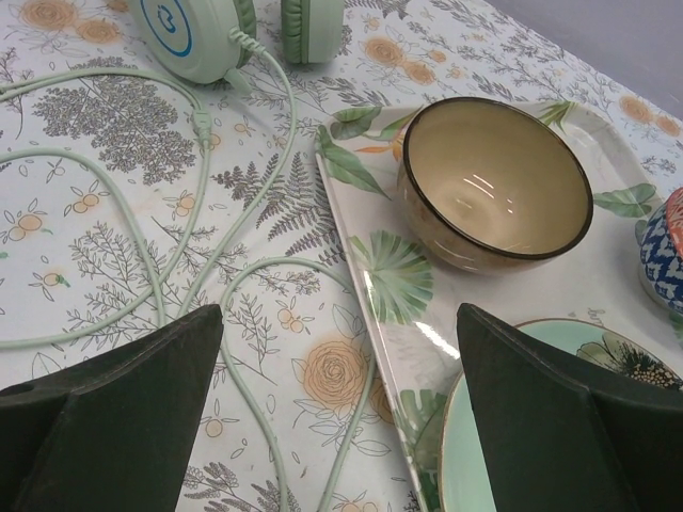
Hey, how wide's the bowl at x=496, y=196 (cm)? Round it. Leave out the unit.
13
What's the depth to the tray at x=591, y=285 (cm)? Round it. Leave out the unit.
33
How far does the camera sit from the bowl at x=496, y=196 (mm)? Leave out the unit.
319
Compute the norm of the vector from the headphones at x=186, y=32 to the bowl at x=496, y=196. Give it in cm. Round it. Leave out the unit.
25
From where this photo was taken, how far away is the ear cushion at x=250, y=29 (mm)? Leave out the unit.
293
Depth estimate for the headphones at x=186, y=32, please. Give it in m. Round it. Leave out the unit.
0.29
